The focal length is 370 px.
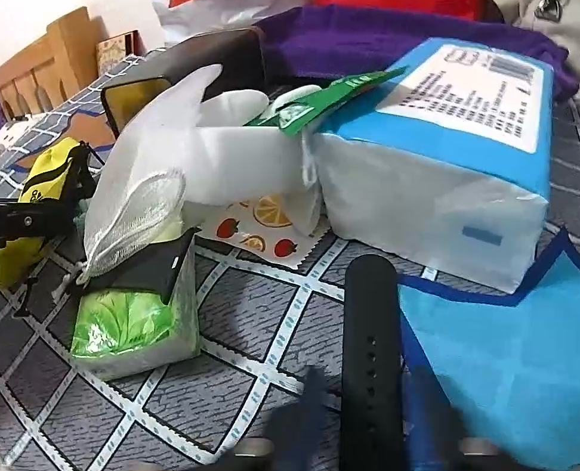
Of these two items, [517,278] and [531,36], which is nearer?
[517,278]

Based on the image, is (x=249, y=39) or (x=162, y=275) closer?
(x=162, y=275)

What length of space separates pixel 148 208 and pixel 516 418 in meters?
0.155

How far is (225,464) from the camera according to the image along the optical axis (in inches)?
2.74

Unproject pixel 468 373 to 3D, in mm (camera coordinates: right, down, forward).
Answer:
(60, 47, 109)

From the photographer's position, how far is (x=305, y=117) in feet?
0.445

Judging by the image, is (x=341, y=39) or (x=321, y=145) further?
(x=341, y=39)

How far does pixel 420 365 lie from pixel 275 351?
5.3cm

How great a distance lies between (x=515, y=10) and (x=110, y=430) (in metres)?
0.537

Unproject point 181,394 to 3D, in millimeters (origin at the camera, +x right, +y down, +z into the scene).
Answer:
(-43, 58, 126)

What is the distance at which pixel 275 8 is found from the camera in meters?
0.457

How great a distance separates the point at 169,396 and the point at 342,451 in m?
0.070

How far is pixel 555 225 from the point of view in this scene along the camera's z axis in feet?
0.497

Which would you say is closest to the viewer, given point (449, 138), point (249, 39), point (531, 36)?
point (449, 138)

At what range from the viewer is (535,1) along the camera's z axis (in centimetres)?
29.9

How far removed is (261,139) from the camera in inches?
5.53

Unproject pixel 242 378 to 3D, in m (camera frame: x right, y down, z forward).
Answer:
(-0.019, 0.051, 0.126)

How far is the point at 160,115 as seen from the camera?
0.487 ft

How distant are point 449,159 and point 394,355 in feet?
0.225

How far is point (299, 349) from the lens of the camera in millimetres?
129

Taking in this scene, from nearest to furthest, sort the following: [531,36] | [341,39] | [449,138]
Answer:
[449,138] → [531,36] → [341,39]

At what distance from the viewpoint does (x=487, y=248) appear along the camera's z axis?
122 millimetres

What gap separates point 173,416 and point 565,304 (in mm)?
163
